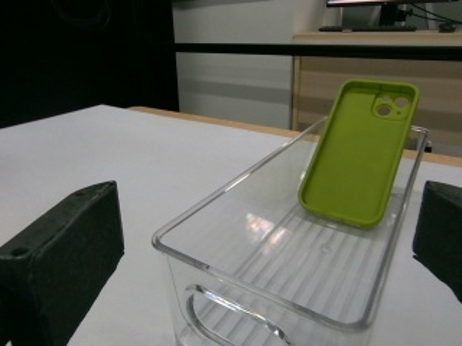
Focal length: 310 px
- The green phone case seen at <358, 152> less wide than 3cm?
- no
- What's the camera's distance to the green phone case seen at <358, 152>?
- 11.7in
